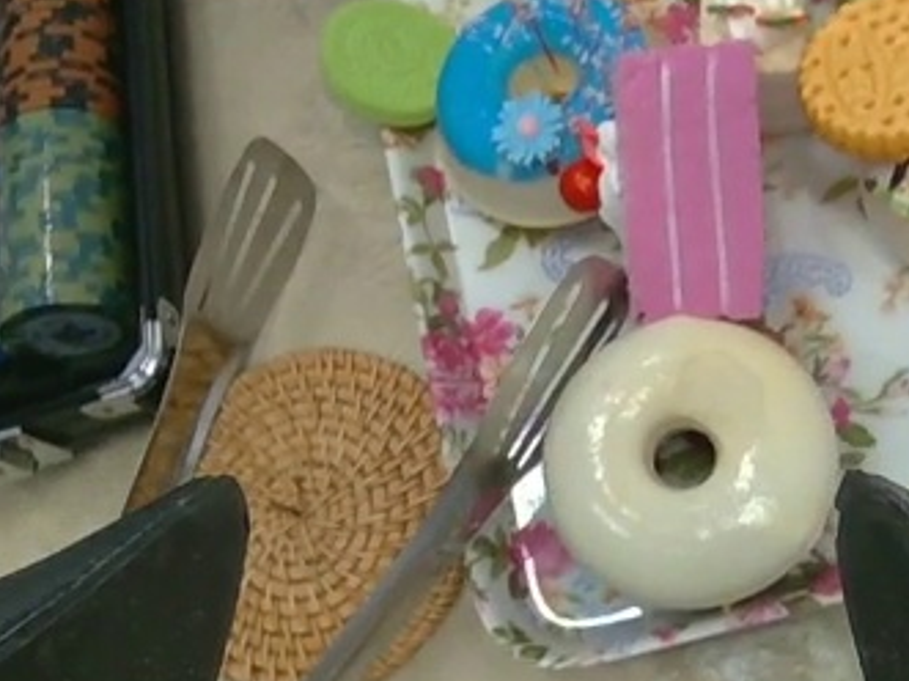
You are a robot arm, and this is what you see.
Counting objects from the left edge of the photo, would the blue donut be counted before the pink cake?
yes
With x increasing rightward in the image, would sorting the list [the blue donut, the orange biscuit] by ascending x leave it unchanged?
yes
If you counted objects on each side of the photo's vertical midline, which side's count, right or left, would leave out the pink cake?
left
